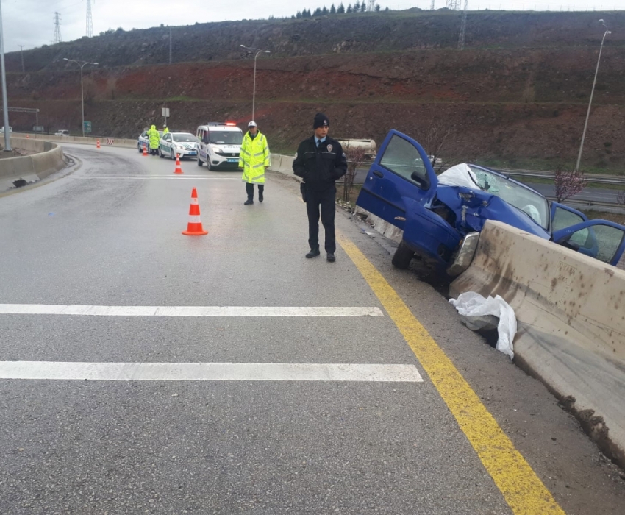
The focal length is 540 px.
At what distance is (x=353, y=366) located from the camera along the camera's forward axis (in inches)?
160

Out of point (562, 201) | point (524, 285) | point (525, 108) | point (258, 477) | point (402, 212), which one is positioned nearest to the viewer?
point (258, 477)

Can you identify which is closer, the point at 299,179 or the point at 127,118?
the point at 299,179

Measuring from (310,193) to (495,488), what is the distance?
524 cm

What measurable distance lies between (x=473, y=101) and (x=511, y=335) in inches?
2190

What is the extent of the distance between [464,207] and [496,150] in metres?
43.7

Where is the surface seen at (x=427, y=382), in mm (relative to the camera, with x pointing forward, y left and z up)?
(3809, -809, -882)

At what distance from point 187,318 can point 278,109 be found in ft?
197

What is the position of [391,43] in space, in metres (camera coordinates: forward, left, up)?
(78.31, -11.43, 30.89)

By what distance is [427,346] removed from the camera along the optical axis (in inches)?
177

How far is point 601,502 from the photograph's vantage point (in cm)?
261

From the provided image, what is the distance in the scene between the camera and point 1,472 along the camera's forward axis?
2699mm

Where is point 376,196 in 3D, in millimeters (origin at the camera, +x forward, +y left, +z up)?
(7359, -874, 834)

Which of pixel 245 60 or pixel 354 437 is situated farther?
pixel 245 60

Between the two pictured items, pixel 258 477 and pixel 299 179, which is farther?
pixel 299 179

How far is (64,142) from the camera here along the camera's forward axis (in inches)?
2255

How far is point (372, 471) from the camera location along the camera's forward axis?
2779 millimetres

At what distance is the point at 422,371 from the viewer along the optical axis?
3.99m

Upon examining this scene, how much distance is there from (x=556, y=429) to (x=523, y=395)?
0.43 meters

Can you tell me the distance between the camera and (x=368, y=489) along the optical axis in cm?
264

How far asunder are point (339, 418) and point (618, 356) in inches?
67.1

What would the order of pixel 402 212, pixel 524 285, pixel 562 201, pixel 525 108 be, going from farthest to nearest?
pixel 525 108 → pixel 562 201 → pixel 402 212 → pixel 524 285

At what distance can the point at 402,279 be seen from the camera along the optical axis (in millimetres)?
6746
